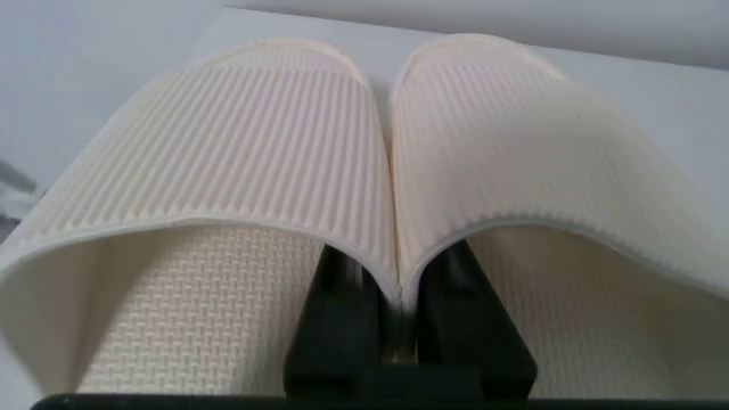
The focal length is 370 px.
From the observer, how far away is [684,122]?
248mm

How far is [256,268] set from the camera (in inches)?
5.05
